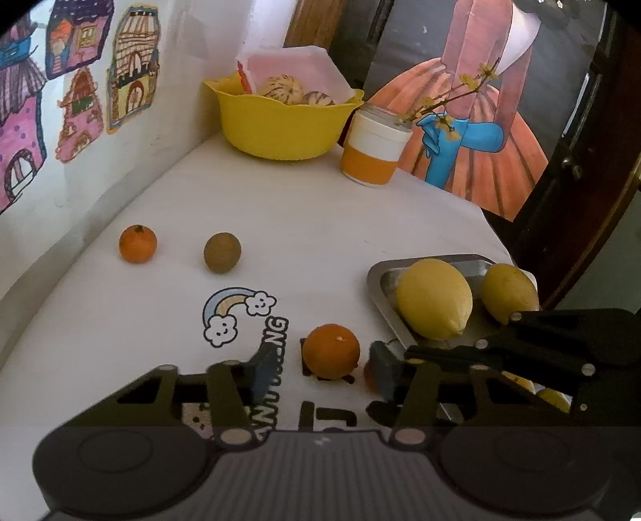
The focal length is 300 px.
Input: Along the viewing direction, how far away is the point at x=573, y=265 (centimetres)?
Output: Approx. 64.5 cm
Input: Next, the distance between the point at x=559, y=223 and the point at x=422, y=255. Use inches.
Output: Approx. 30.5 in
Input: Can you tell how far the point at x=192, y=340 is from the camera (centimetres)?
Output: Approx. 16.0 cm
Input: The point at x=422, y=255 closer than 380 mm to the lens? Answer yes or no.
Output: Yes
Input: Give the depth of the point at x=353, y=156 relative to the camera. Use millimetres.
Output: Approx. 377 mm
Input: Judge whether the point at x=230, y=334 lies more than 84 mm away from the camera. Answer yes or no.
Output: Yes
